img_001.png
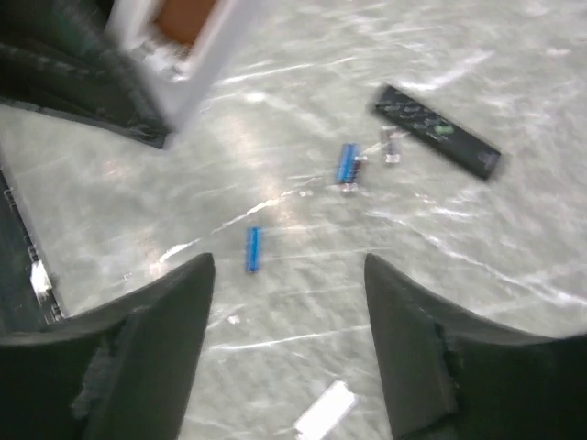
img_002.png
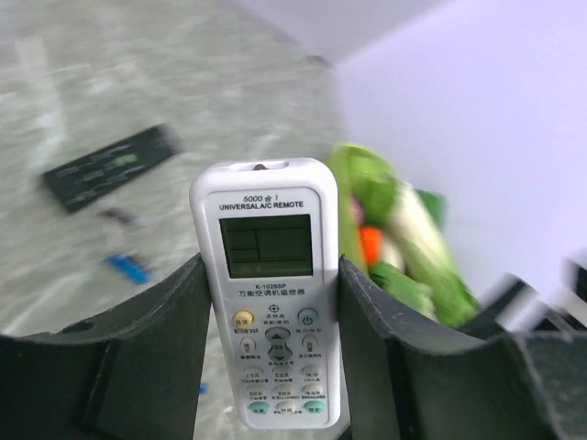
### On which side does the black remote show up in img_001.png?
Right

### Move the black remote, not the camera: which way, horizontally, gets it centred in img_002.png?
Right

